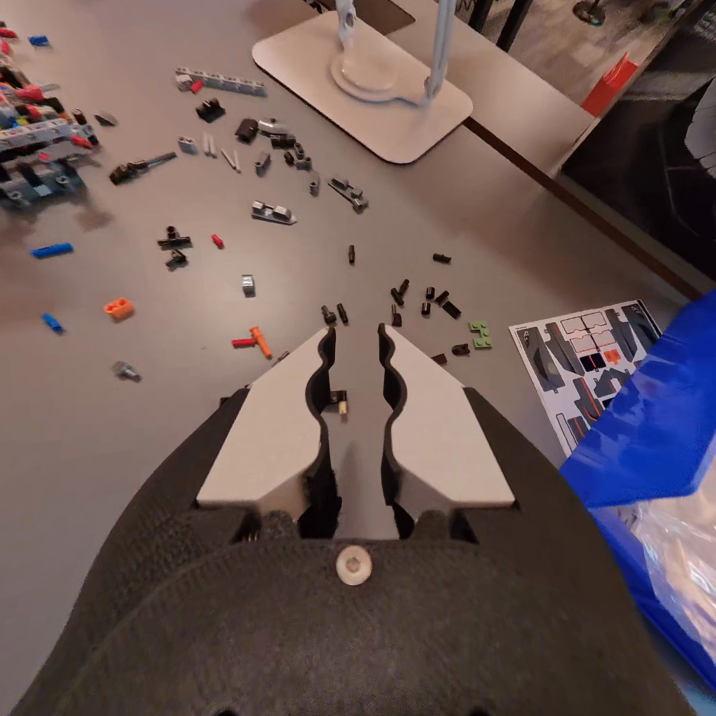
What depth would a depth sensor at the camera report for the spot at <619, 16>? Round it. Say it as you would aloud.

Ninety inches.

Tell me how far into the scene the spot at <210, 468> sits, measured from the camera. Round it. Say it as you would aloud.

Three inches.

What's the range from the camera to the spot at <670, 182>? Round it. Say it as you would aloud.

Twelve inches.

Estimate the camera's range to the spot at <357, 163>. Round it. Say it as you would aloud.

Twelve inches.

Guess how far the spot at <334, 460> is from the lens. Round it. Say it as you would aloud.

Eight inches.

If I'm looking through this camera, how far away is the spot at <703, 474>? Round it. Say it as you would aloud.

Five inches.

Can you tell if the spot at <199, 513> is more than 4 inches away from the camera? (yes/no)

No.

